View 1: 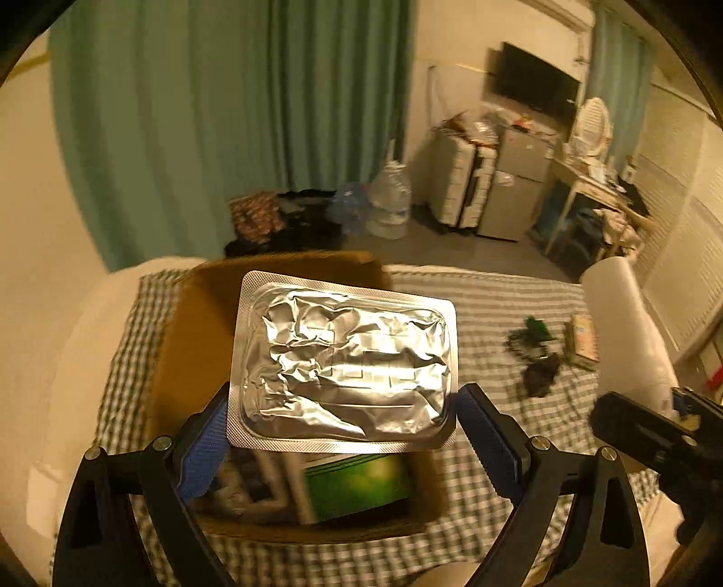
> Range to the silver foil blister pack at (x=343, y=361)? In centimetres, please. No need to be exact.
Around 11cm
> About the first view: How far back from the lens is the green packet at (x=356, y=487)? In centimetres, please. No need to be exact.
Around 19cm
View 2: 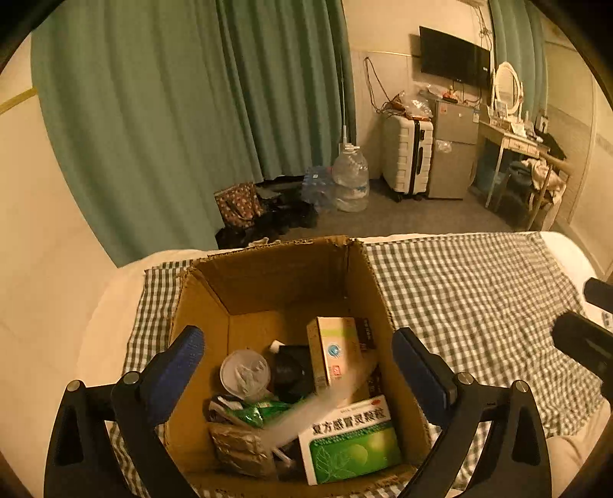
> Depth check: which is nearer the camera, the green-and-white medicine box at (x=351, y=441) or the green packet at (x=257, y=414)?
The green-and-white medicine box
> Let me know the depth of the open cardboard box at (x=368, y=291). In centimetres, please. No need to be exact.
Around 25cm
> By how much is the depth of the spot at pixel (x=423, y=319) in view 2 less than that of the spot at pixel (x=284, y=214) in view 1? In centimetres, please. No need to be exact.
126cm
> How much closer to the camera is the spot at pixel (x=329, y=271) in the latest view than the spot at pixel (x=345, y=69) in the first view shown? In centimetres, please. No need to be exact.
95cm
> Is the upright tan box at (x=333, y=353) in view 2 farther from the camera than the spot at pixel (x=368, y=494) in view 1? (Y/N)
Y
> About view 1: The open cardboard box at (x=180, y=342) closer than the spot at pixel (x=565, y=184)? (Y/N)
Y
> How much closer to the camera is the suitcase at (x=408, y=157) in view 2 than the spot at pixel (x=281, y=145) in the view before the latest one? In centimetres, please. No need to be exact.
25cm
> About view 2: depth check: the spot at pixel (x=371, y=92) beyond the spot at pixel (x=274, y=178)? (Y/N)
N
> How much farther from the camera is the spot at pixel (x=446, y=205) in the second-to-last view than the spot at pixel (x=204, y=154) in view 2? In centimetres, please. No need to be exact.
34cm
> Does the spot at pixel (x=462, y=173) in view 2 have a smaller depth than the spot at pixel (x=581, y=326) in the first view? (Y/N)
N
